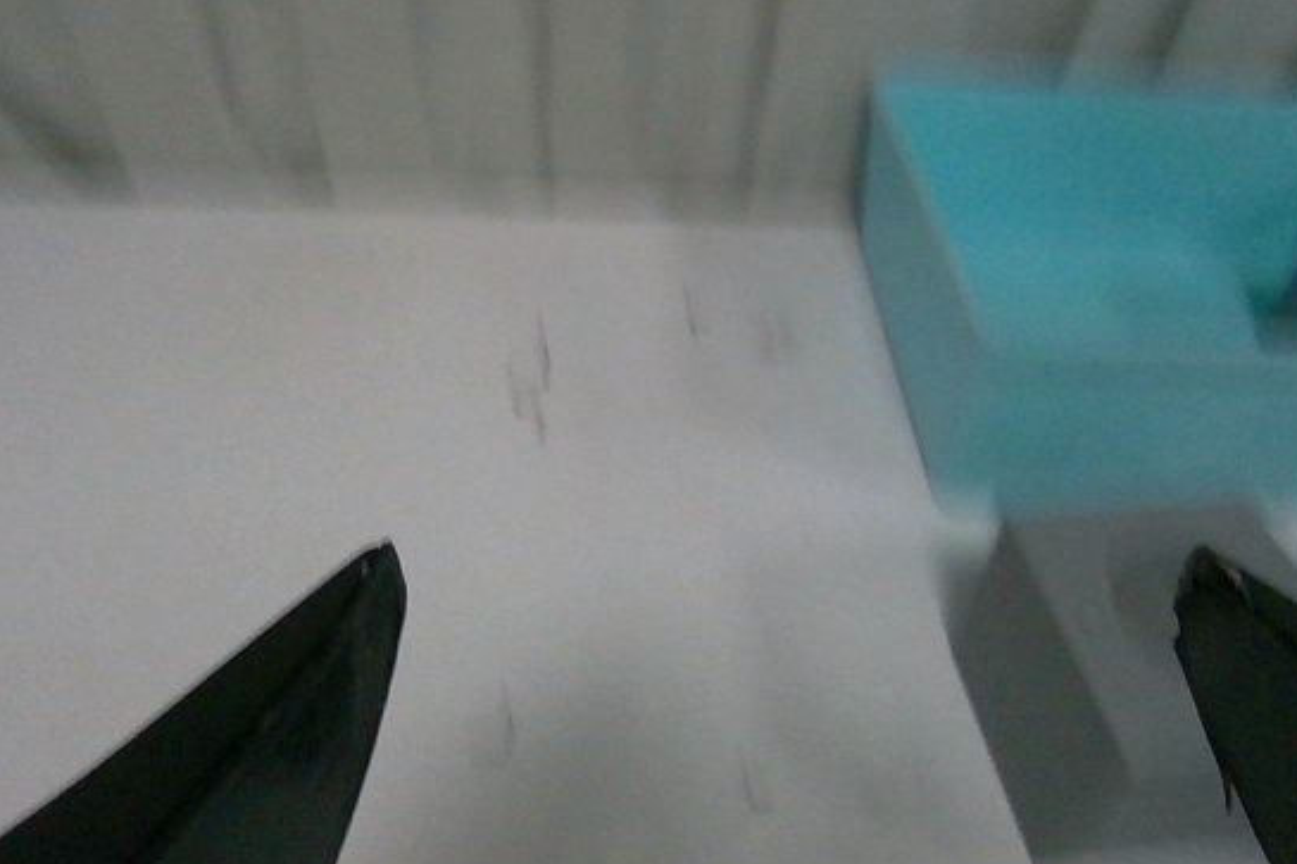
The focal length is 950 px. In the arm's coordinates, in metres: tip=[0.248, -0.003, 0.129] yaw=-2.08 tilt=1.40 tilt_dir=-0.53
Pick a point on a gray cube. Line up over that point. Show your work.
Gray cube: at (1067, 636)
Spot straight below the gripper: below the image
Offset right in the image ≈ 0.119 m
Offset up in the image ≈ 0.094 m
Image right, in the arm's axes = (cos(yaw), sin(yaw)) = (cos(-2.08), sin(-2.08)) = (-0.487, -0.873)
Image up, in the arm's axes = (-sin(yaw), cos(yaw)) = (0.873, -0.487)
Move = offset right × image right + offset up × image up = 0.119 × (-0.487, -0.873) + 0.094 × (0.873, -0.487) = (0.024, -0.150) m
Target = tip + move = (0.248, -0.003) + (0.024, -0.150) = (0.272, -0.153) m
Length of the move = √(0.024² + (-0.150)²) = 0.152 m
Lined up before moving (within 0.02 m)? 0.152 ≥ 0.02, so no
